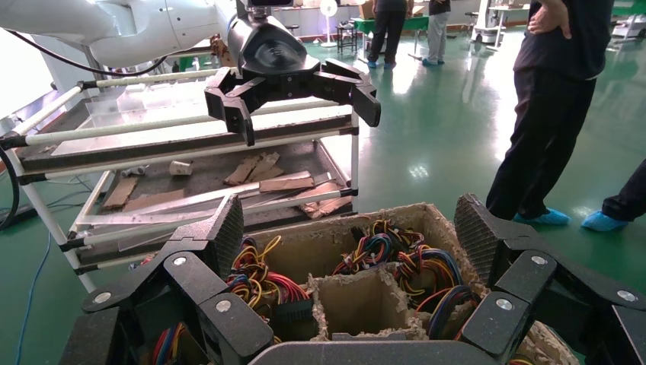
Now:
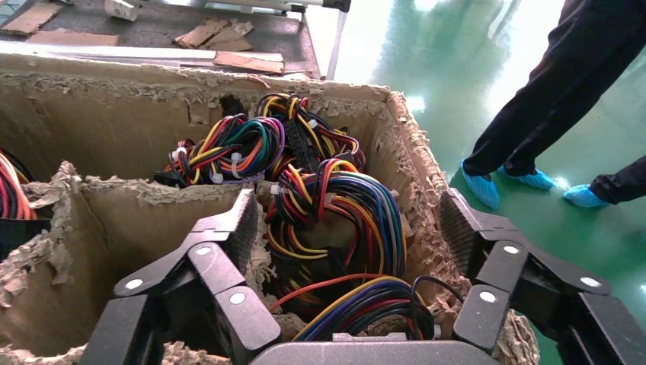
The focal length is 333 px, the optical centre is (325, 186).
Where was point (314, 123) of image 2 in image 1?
[396, 230]
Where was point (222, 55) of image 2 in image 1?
[264, 183]
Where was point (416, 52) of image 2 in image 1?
[408, 134]
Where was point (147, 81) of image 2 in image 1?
[315, 230]
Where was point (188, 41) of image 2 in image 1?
[235, 179]
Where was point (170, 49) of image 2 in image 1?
[225, 189]
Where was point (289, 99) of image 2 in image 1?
[382, 222]
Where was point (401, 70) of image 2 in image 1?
[400, 152]
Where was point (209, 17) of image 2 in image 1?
[244, 157]
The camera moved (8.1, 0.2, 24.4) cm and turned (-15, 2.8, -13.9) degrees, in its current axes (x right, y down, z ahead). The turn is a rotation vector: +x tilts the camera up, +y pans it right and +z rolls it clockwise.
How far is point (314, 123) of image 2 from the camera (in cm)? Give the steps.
Same point in image 1: (396, 230)
Lens distortion: small
With the camera's turn undone = (396, 230) rotated by (15, -2.8, 13.9) degrees = (377, 157)
Parallax in x = 377 − 314 = 63 px
Pixels from centre = 377 − 325 = 52 px
Depth = (focal length × move right − pixels from centre × move ahead) / parallax = (333 × 8.1 − 52 × 24.4) / 63 = (2697.3 − 1268.8) / 63 = 1428.5 / 63 = 22.7 cm
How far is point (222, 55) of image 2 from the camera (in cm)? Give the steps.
Same point in image 1: (264, 183)
Lens distortion: small
With the camera's turn undone = (264, 183) rotated by (15, -2.8, 13.9) degrees = (258, 76)
Parallax in x = 258 − 222 = 36 px
Pixels from centre = 258 − 325 = -67 px
Depth = (focal length × move right − pixels from centre × move ahead) / parallax = (333 × 8.1 − (-67) × 24.4) / 36 = (2697.3 − (-1634.8)) / 36 = 4332.1 / 36 = 120.3 cm
